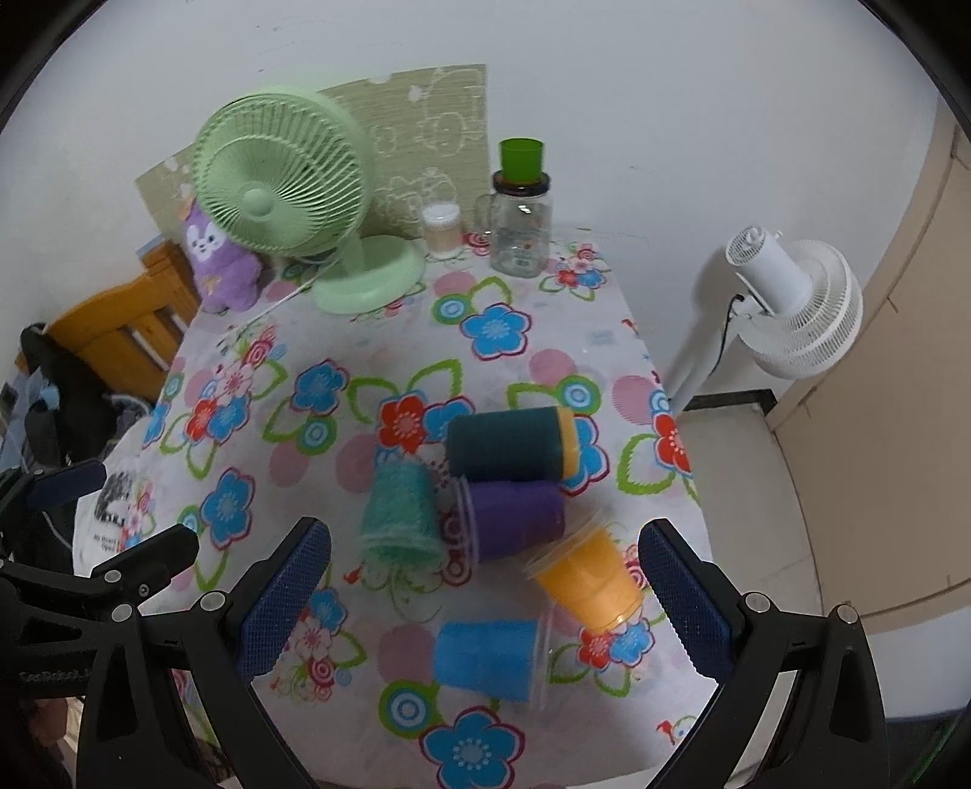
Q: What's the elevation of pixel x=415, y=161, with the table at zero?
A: Roughly 13.6 centimeters
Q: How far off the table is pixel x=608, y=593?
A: Roughly 5.6 centimeters
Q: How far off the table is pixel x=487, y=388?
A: Roughly 0.0 centimeters
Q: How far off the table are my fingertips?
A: Roughly 19.7 centimeters
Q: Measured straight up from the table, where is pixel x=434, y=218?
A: Roughly 7.1 centimeters
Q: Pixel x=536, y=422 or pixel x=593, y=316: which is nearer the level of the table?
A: Pixel x=593, y=316
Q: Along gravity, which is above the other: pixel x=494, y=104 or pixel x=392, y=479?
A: Pixel x=494, y=104
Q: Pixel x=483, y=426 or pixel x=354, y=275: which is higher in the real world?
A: Pixel x=483, y=426
